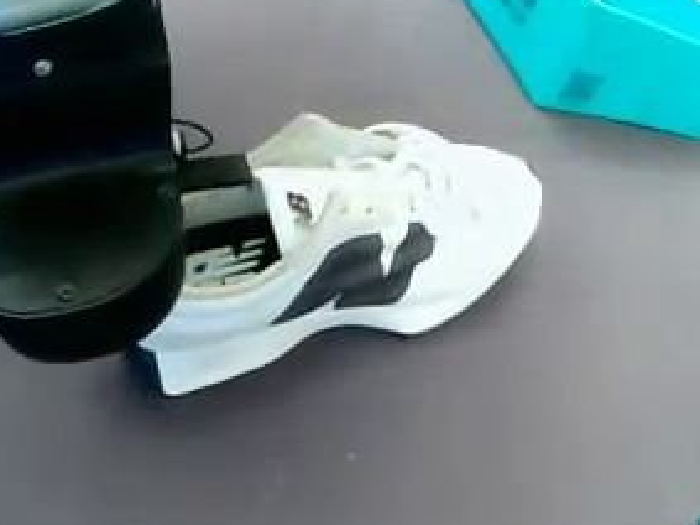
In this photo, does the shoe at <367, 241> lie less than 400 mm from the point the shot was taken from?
yes

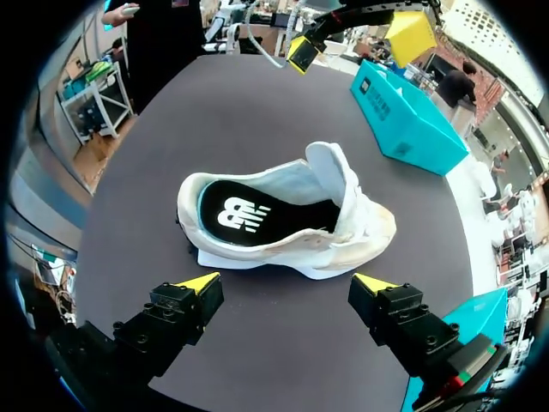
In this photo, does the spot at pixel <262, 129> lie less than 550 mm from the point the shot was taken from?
yes

